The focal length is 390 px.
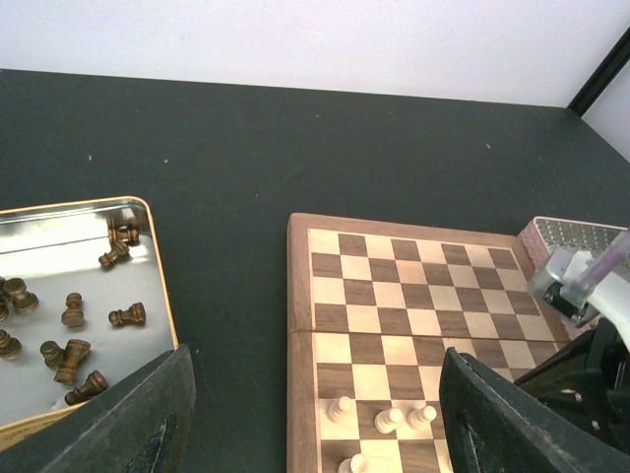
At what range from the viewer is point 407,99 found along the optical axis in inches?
27.77

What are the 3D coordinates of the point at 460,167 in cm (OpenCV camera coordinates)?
(22.2, -11.2, 59.6)

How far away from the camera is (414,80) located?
72.6 cm

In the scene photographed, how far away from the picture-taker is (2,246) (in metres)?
0.345

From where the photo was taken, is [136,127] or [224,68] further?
[224,68]

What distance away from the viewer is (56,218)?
0.347 meters

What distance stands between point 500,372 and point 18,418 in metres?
0.391

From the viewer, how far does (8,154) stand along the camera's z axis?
43.3 cm

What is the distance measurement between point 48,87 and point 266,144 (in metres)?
0.310

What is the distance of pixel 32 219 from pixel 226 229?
176 millimetres

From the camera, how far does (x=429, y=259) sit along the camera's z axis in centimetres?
42.5

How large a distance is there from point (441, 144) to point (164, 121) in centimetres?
42.3

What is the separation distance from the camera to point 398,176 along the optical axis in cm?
54.7

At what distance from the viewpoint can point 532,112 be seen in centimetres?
78.1

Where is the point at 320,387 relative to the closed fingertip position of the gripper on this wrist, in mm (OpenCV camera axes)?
(2, 86, 214)

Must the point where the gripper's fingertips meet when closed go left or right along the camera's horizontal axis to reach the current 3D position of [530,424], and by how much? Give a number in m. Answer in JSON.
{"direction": "right", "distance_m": 0.032}

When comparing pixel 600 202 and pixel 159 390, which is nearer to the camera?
pixel 159 390

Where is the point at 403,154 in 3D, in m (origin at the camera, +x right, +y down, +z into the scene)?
(0.131, -0.129, 0.586)

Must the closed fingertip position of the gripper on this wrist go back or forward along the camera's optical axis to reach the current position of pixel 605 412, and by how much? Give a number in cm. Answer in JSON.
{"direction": "forward", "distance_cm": 13.6}

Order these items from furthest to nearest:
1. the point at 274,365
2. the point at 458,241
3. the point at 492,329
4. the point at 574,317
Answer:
1. the point at 458,241
2. the point at 492,329
3. the point at 274,365
4. the point at 574,317

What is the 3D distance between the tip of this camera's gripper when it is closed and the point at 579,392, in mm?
230

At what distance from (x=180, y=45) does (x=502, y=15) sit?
0.545 meters

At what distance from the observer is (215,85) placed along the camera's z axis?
610 millimetres

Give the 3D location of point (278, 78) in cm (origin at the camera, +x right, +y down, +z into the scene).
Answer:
(-6.6, -27.6, 66.1)

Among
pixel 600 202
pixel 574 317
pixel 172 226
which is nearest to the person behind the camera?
pixel 574 317

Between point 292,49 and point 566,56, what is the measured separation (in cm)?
55.7

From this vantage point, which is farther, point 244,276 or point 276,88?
point 276,88
